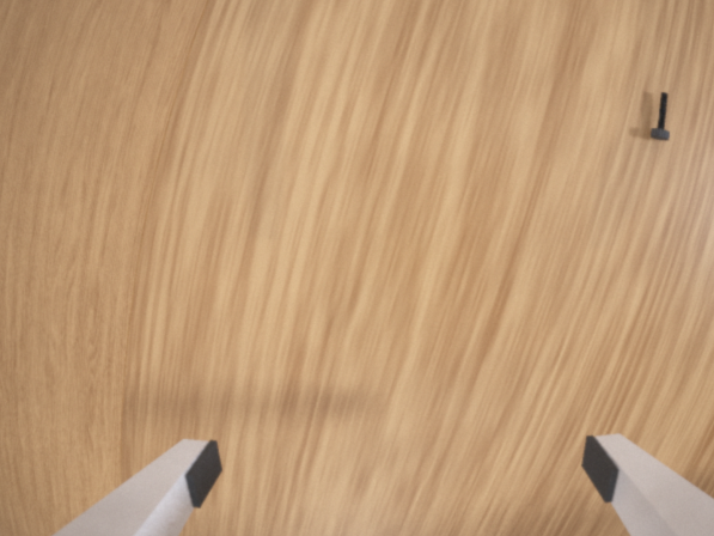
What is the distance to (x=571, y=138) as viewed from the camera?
0.488 feet

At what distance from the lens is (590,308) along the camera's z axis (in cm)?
15.7

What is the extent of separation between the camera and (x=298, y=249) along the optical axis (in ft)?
0.544

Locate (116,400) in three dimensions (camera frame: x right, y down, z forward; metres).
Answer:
(-0.591, 0.315, 1.028)

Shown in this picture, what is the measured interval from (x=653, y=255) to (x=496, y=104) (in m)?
0.080

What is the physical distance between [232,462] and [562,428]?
0.443ft

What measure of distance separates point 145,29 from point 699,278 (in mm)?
1081

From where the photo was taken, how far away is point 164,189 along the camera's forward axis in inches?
6.62

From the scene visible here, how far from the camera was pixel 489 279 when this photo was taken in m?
0.160

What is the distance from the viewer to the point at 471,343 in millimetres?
164

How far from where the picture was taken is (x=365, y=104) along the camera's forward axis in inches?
6.11

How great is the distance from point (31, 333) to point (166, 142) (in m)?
1.186

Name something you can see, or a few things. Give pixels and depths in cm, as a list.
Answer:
- bolt [661,121]: 13.9 cm

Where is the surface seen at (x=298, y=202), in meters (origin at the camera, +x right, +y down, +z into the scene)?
(-0.020, -0.023, 0.163)

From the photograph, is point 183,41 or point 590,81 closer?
point 590,81

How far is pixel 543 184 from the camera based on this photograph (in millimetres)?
152

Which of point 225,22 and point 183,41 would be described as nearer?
point 225,22
